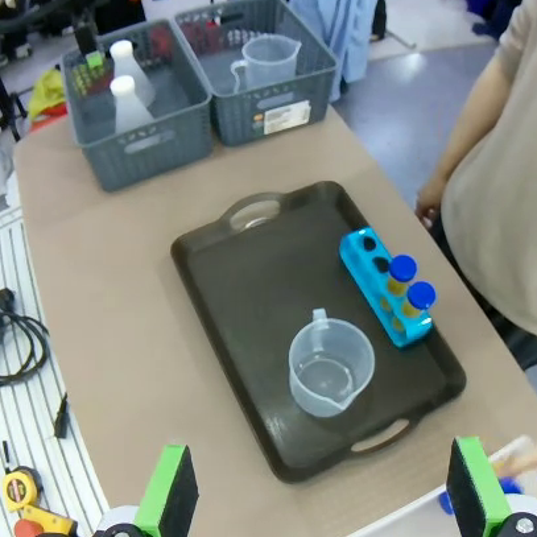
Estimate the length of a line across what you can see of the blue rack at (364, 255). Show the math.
Real size ~ 17.4 cm
Edges: (351, 233), (418, 339)
Size in the image = sqrt((418 - 351)**2 + (339 - 233)**2) = 125 px
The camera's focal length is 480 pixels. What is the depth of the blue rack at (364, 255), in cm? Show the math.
Depth = focal length * real size / size in the image = 480 * 17.4 / 125 = 66.8 cm
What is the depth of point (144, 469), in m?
0.573
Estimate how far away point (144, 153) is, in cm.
70.0
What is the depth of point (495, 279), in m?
0.699
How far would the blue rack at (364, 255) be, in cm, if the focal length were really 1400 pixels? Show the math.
Depth = focal length * real size / size in the image = 1400 * 17.4 / 125 = 194.9 cm
